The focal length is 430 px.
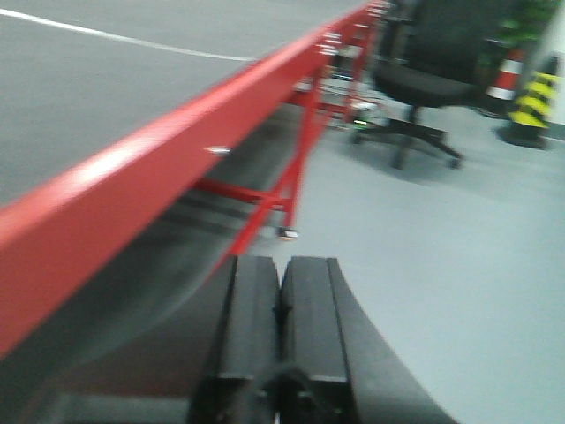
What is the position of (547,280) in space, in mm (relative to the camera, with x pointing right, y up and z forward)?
(1067, -341, 1702)

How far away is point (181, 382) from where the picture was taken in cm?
6.6

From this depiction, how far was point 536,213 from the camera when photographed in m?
2.220

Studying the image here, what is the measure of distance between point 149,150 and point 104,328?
92.7 centimetres

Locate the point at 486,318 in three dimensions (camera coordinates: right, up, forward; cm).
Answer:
(71.3, -41.9, 146.2)

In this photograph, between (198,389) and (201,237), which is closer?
(198,389)

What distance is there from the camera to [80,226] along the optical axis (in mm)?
360

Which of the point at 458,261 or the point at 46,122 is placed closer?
the point at 46,122

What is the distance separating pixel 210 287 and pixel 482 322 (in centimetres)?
156.4

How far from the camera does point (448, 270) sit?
1673 millimetres

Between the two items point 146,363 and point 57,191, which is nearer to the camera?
point 146,363

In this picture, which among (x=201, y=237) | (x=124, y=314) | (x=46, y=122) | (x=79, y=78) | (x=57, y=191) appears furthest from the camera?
(x=201, y=237)

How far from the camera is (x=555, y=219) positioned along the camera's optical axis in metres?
2.185

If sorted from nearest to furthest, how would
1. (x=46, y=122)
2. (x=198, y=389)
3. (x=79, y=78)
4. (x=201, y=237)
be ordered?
1. (x=198, y=389)
2. (x=46, y=122)
3. (x=79, y=78)
4. (x=201, y=237)

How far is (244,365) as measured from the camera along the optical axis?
0.265ft

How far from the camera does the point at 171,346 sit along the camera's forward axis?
79 mm

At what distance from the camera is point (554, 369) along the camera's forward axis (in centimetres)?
129.4

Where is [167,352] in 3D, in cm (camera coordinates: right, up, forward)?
(-1.8, -2.8, 7.7)

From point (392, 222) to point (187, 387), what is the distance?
6.459 feet

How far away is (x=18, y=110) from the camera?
1.599 ft

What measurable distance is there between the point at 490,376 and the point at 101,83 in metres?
1.261

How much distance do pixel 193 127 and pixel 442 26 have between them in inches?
96.91

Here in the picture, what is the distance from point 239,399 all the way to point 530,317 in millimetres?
1716
